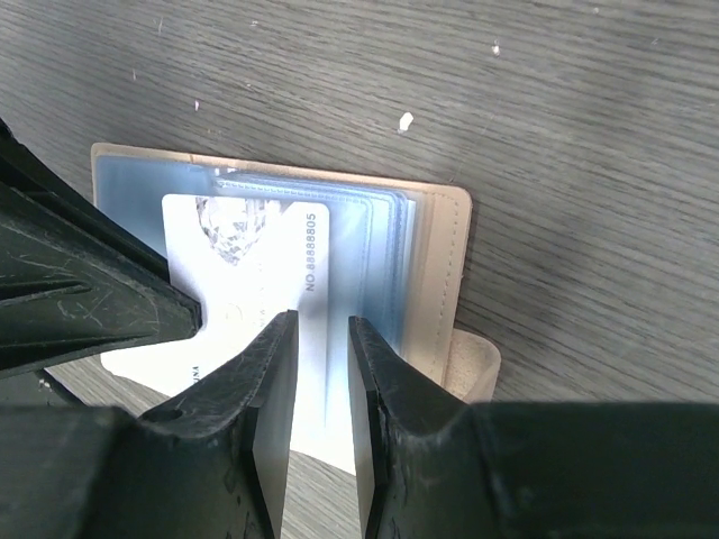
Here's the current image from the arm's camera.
**Of the surface at (39, 92) and the surface at (53, 283), which has the smaller depth?**
The surface at (53, 283).

**Is the surface at (35, 133) in excess of 40cm from the lens? Reply YES or NO.**
NO.

**Is the surface at (48, 109) less than 40cm out from the lens? Reply YES or NO.**
YES.

**What's the distance from my viewpoint to the surface at (618, 286)?**
12.3cm.

